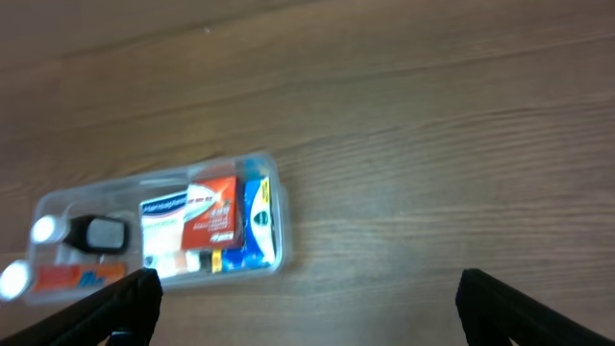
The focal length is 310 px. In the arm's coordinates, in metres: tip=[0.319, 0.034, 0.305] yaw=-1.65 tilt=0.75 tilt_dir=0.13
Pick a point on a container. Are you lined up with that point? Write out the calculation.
Container: pixel (108, 192)
Spot straight below the gripper: (351, 272)
Gap right in the image ≈ -0.337 m
Gap up in the image ≈ 0.104 m
Image right, in the arm's axes = (cos(yaw), sin(yaw)) = (cos(-1.65), sin(-1.65)) = (-0.079, -0.997)
Image up, in the arm's axes = (-sin(yaw), cos(yaw)) = (0.997, -0.079)
Move = gap right × image right + gap up × image up = -0.337 × (-0.079, -0.997) + 0.104 × (0.997, -0.079) = (0.130, 0.328) m
New position = tip + move = (0.319, 0.034) + (0.130, 0.328) = (0.449, 0.362) m
Length of the move = √(0.130² + 0.328²) = 0.353 m
Lined up (within 0.02 m)? 0.353 ≥ 0.02, so no
